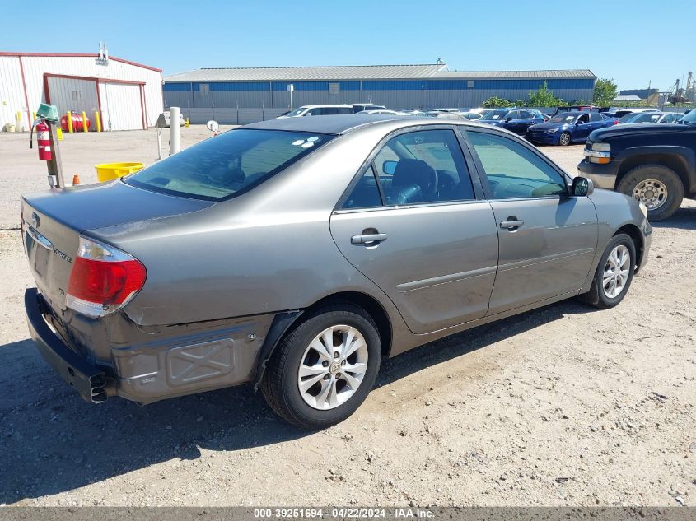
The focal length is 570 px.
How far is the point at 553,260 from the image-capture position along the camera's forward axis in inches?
166

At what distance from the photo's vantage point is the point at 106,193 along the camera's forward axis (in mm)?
3283

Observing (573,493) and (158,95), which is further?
(158,95)

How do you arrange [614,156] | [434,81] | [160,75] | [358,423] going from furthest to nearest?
[434,81]
[160,75]
[614,156]
[358,423]

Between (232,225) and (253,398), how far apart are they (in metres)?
1.29

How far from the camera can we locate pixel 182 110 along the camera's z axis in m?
60.1

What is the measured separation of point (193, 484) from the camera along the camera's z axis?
272 centimetres

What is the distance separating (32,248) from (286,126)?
1674mm

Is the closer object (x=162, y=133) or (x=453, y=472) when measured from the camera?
(x=453, y=472)

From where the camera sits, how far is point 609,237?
4.75 meters

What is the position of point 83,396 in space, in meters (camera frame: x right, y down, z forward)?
(-1.18, 0.61, 2.55)

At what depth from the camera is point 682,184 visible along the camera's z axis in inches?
347

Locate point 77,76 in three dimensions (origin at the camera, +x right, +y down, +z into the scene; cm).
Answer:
(-1703, -1158, 3609)

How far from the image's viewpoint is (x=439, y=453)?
299 cm

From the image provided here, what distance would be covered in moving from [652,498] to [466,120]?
260 centimetres

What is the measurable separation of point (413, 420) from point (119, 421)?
167 cm

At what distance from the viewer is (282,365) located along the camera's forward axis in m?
2.88

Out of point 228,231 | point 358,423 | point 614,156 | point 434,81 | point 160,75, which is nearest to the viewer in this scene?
point 228,231

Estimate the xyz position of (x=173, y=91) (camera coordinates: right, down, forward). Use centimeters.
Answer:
(-1922, -1859, 6303)

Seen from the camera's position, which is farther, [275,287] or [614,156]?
[614,156]

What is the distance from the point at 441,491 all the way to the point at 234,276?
1404mm

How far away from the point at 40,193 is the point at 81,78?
37.8 m

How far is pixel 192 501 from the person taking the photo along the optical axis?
2600 millimetres
